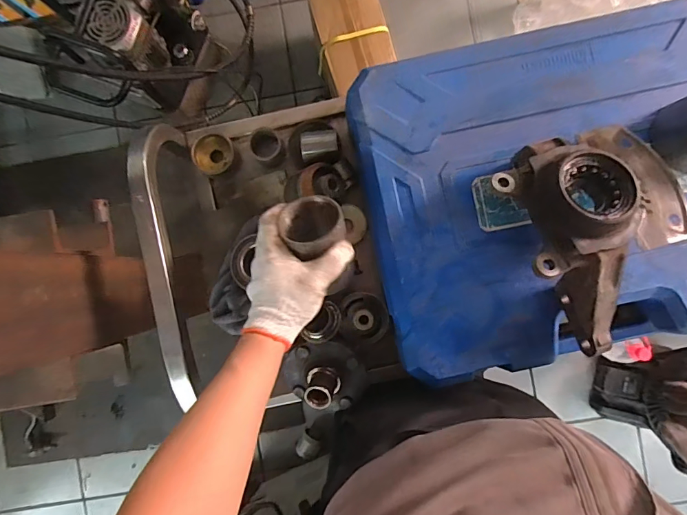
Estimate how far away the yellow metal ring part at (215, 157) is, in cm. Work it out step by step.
Opposite edges: (190, 154), (234, 154)
True span ≈ 6.7 cm
Span in the image = 234 − 190 = 44 px
Focal length ≈ 410 px
Depth = focal length × true span ÷ span in the image = 410 × 6.7 ÷ 44 = 62.4 cm
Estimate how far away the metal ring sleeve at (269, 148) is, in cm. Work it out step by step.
Opposite edges: (267, 128), (267, 168)
True span ≈ 5.9 cm
Span in the image = 168 − 128 = 40 px
Depth = focal length × true span ÷ span in the image = 410 × 5.9 ÷ 40 = 60.5 cm
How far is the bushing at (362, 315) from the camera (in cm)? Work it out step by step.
Opposite edges: (366, 292), (366, 344)
True span ≈ 7.2 cm
Span in the image = 344 − 292 = 52 px
Depth = focal length × true span ÷ span in the image = 410 × 7.2 ÷ 52 = 56.8 cm
